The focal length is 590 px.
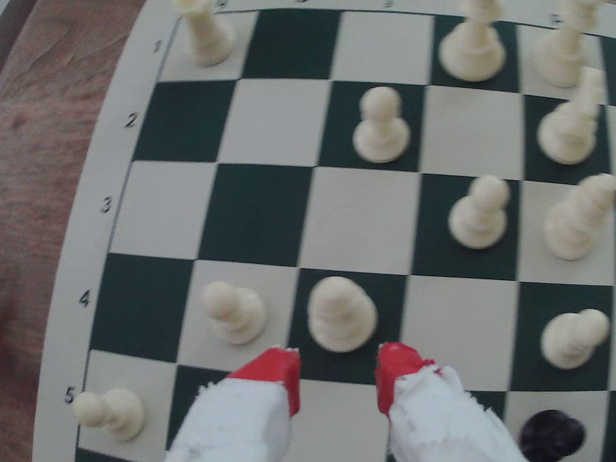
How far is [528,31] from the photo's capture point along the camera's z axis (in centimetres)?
21.9

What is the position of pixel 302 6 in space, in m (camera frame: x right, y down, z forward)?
(-0.003, -0.097, 0.237)

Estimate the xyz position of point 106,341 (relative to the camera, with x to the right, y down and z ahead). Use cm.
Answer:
(-7.5, 4.0, 20.2)

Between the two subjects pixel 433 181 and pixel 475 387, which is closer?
pixel 475 387

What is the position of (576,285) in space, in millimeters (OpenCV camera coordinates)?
(92, 18, 184)

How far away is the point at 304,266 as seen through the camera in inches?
7.88

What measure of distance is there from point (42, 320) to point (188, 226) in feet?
0.239

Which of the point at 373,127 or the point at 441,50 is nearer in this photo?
the point at 373,127

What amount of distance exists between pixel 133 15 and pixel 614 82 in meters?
0.220

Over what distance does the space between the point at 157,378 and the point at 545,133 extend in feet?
0.542

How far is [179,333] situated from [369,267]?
0.070 meters

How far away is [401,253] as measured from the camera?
0.197 m

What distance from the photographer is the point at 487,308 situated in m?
0.186

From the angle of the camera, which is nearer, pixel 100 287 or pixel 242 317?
pixel 242 317

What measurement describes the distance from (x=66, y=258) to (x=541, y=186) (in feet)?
0.599

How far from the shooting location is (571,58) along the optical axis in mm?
197

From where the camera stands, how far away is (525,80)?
21.1cm

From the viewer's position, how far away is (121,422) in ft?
0.601

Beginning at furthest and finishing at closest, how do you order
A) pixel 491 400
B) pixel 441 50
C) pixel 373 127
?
1. pixel 441 50
2. pixel 373 127
3. pixel 491 400

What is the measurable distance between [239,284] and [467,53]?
119mm

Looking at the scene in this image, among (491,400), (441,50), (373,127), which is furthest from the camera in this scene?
(441,50)

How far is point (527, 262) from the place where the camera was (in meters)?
0.189

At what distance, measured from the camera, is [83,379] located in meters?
0.198
